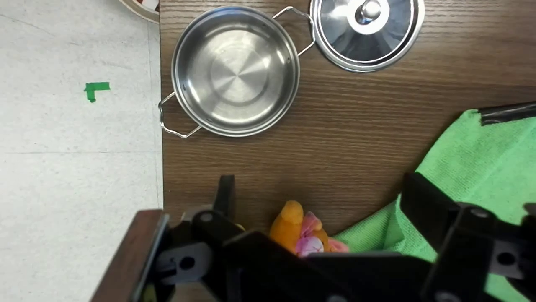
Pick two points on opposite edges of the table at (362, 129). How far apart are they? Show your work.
True size ~ 15.7 cm
Edges: (317, 49), (398, 192)
Apparent size = sqrt((398 - 317)**2 + (192 - 49)**2) = 164 px
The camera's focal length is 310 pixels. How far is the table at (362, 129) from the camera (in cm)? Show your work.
Distance = focal length * true size / apparent size = 310 * 15.7 / 164 = 29.7 cm
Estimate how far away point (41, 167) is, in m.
1.03
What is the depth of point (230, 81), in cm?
27.3
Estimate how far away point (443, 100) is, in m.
0.28
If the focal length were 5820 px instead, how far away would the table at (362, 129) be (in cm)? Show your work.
Distance = focal length * true size / apparent size = 5820 * 15.7 / 164 = 557.2 cm
